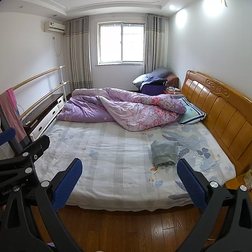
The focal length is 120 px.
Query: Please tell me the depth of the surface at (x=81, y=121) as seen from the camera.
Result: That's 136 cm.
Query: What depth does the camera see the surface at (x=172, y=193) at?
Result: Depth: 67 cm.
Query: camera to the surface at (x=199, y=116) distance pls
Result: Around 131 cm.
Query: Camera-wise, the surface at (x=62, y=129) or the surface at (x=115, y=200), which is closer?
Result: It's the surface at (x=115, y=200).
